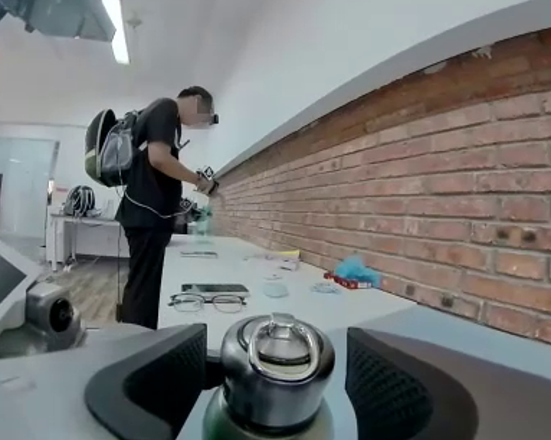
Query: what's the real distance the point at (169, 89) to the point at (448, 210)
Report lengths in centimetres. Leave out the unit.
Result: 427.3
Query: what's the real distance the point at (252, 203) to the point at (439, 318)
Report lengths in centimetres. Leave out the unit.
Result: 134.5
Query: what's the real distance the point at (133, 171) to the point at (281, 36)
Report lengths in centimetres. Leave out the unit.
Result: 110.7
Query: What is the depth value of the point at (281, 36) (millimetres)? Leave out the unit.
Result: 1098
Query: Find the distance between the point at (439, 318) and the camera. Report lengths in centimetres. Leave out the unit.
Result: 38.7
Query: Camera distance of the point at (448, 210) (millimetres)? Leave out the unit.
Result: 438
